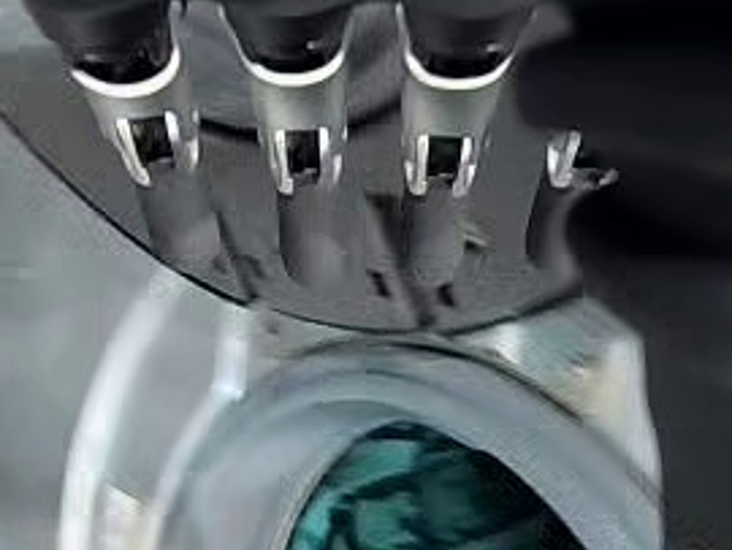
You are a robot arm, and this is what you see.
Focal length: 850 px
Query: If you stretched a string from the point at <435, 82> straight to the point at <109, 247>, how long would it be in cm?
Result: ~36.3 centimetres.
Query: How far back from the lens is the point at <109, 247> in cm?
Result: ~46.8 centimetres.
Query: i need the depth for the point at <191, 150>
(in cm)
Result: ~18.2 centimetres.
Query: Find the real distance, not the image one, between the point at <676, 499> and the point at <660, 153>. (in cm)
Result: ~3.3 centimetres.
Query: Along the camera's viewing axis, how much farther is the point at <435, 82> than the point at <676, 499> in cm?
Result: ~6.1 centimetres.
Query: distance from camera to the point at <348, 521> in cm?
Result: ~45.1 centimetres.
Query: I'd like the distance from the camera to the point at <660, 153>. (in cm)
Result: ~6.0 centimetres.
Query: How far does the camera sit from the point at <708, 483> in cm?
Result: ~7.0 centimetres.
